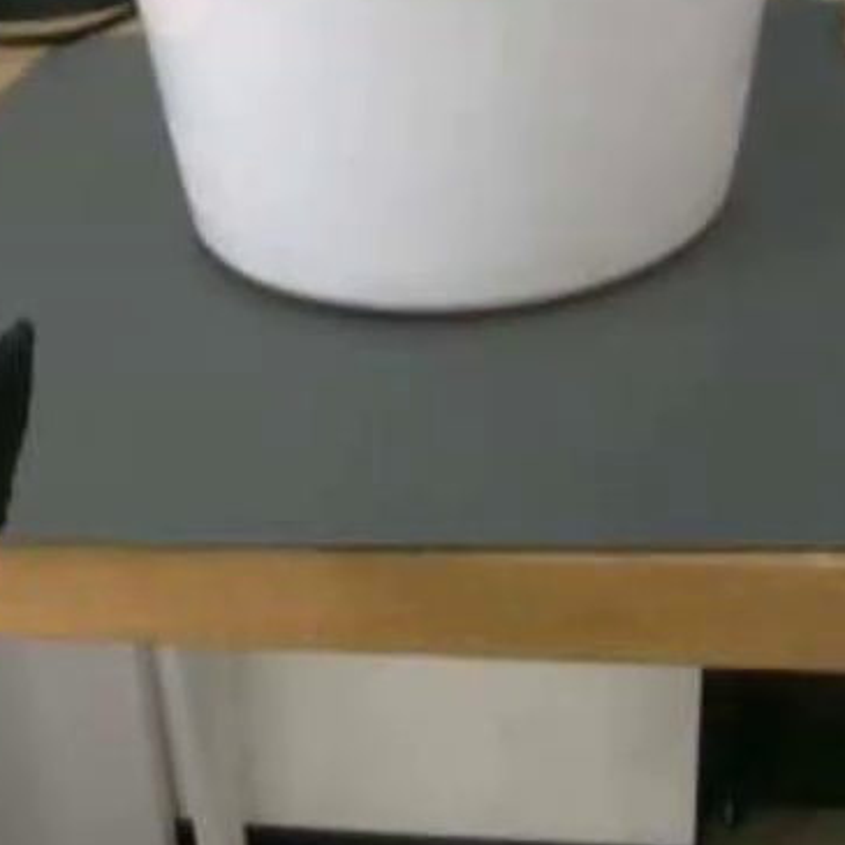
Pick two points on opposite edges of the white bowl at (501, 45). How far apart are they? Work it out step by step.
Real size ≈ 18.3 cm
Opposite edges: (160, 84), (761, 17)
Size in the image = sqrt((761 - 160)^2 + (84 - 17)^2) = 605 px
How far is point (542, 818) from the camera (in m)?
1.118
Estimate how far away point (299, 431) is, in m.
0.296
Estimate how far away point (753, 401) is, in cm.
28.5
